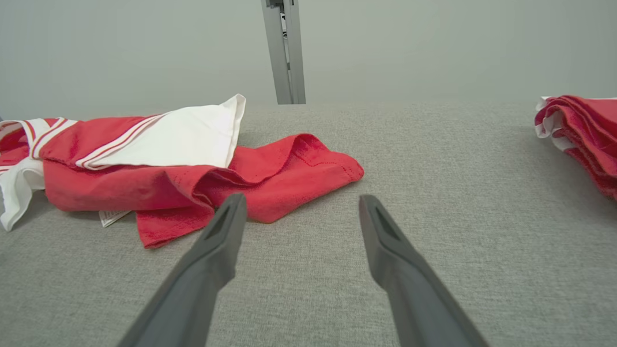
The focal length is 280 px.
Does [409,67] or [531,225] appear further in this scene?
[409,67]

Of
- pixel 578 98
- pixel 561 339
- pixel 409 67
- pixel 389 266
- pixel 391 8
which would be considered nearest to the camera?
pixel 389 266

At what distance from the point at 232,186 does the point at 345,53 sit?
54.4 centimetres

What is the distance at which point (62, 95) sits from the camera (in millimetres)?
802

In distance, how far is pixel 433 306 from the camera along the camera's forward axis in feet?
0.220

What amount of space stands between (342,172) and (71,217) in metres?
0.251

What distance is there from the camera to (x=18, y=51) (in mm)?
730

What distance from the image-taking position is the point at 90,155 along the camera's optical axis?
24.3 cm

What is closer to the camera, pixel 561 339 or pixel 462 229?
pixel 561 339

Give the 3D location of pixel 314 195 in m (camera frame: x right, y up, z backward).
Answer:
(0.004, -0.018, -0.226)

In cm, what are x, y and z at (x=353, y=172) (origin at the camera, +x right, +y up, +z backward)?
(3.7, 0.1, -24.4)

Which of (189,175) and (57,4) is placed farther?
(57,4)

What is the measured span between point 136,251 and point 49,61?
2.910ft

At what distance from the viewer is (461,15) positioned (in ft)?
1.953

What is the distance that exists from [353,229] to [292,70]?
575 mm

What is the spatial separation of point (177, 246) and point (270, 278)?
0.259 feet

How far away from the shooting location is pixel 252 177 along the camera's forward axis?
244 mm

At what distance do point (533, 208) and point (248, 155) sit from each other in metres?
0.240

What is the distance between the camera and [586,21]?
0.574m

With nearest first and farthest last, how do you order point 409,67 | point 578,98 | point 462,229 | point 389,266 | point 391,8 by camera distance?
point 389,266 → point 462,229 → point 578,98 → point 391,8 → point 409,67

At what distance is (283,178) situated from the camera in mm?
239

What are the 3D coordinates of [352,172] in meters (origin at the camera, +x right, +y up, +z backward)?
(0.037, 0.001, -0.244)

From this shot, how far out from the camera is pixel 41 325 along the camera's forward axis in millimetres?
170
